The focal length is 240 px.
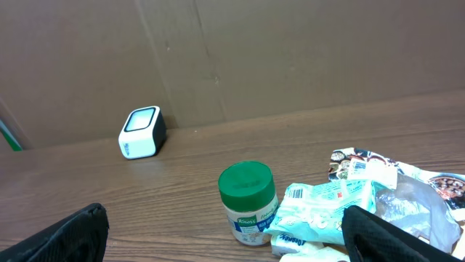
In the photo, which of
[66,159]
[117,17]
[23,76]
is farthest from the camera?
[23,76]

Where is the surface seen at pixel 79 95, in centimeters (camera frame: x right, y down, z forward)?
(-46.7, -10.8, 72.4)

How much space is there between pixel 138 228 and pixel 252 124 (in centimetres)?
35.0

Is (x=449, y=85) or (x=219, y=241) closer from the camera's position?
(x=219, y=241)

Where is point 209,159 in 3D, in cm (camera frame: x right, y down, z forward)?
(-4.5, 6.1, 49.8)

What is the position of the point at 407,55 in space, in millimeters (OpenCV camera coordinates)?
(385, -161, 507)

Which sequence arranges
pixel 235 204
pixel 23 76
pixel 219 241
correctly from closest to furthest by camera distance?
pixel 235 204, pixel 219 241, pixel 23 76

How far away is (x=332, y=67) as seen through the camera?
547mm

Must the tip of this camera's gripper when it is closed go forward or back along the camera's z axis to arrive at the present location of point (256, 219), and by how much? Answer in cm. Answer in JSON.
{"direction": "forward", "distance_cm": 16.8}

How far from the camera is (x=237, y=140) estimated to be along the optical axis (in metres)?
0.544

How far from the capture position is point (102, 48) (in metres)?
0.635

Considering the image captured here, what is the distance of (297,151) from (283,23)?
287 mm

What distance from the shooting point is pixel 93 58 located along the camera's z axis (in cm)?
65.3

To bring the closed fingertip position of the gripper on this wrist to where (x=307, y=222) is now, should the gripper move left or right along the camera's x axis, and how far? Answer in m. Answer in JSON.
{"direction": "right", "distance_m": 0.079}

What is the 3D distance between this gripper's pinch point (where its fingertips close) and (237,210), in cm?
17.3

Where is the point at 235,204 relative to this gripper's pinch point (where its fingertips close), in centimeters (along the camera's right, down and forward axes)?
(0.6, 4.7, 16.2)

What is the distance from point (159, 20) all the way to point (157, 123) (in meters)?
0.253

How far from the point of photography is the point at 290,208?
266 mm

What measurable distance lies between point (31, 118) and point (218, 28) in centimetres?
74.3

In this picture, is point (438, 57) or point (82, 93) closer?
point (438, 57)

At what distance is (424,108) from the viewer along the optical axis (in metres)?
0.477

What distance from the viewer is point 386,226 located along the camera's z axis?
0.072m

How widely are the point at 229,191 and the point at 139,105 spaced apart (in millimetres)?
531

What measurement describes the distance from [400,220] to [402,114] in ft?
1.132

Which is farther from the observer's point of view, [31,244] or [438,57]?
[438,57]

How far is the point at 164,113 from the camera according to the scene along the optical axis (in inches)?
27.31

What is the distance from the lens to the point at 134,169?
533 mm
